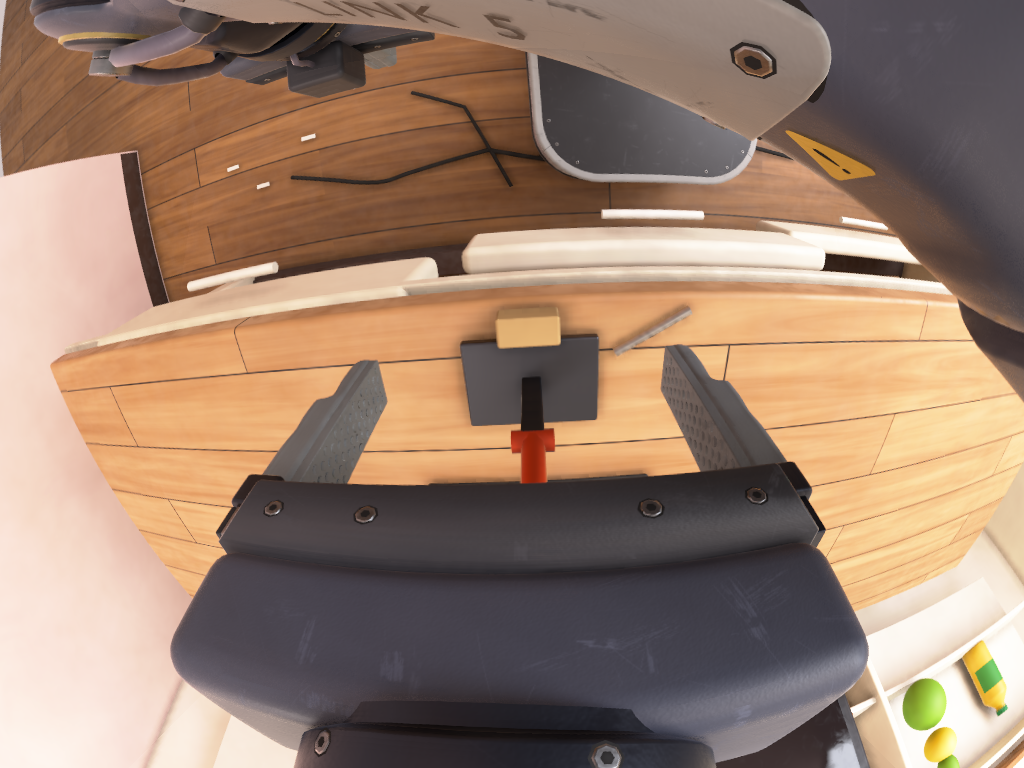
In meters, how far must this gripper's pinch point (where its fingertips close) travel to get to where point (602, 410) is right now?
0.32

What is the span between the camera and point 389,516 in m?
0.07

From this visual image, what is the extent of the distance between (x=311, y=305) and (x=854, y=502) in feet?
2.89

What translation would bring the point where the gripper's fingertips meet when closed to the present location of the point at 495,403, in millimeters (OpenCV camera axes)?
(-21, 25, 292)

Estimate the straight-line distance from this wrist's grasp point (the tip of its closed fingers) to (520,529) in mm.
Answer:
100

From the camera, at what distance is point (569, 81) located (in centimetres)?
67.1

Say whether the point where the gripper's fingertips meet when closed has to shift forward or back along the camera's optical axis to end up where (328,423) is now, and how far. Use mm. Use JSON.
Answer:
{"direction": "back", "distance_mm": 40}

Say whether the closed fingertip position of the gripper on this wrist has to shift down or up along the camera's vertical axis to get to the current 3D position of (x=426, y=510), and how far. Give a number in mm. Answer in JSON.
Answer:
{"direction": "down", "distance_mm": 26}

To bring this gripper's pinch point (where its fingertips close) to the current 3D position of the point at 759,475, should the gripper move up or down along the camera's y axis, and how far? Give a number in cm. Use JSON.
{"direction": "down", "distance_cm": 2.1}

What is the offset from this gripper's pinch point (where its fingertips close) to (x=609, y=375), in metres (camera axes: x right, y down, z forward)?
(0.101, -0.005, 0.285)

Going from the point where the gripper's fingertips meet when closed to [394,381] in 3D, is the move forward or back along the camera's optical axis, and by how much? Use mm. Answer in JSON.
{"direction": "forward", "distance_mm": 296}

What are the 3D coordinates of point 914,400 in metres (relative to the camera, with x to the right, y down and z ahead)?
(0.618, 0.025, 0.451)

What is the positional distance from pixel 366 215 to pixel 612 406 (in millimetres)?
901

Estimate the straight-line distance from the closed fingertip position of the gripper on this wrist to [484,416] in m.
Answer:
0.30

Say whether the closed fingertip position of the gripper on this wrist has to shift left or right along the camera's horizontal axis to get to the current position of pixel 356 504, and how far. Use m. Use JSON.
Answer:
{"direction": "left", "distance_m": 0.032}

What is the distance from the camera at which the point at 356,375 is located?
15.0cm

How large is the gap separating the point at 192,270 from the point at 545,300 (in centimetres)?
132.6

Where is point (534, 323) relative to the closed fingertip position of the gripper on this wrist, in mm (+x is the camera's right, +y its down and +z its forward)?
(17, -52, 228)

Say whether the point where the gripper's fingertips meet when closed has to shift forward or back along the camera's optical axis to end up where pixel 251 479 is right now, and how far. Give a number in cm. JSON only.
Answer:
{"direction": "back", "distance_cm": 6.9}

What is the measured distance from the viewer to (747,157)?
71.5 cm
